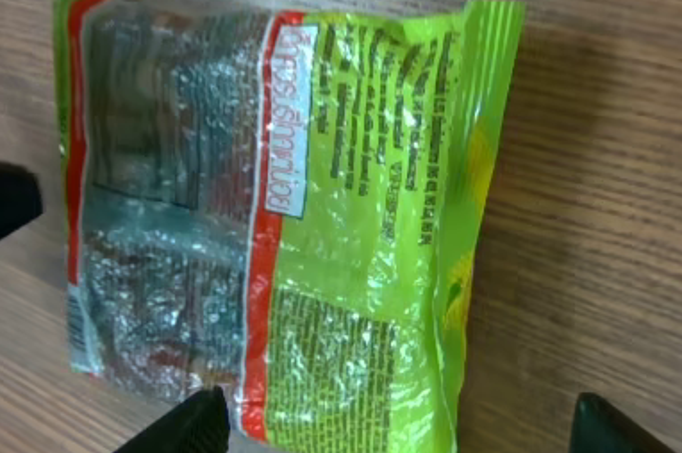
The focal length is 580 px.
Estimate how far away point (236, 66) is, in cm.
14.8
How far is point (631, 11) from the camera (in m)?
0.13
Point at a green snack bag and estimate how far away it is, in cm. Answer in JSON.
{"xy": [282, 134], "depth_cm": 14.6}
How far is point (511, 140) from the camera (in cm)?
14.7
